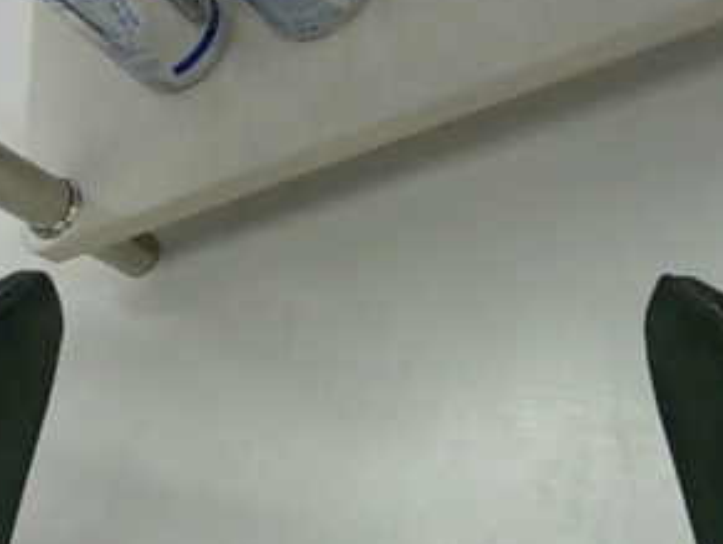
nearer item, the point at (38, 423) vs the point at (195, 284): point at (38, 423)
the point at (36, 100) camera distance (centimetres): 47.3
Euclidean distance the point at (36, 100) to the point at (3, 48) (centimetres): 15.0
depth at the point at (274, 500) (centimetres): 41.7
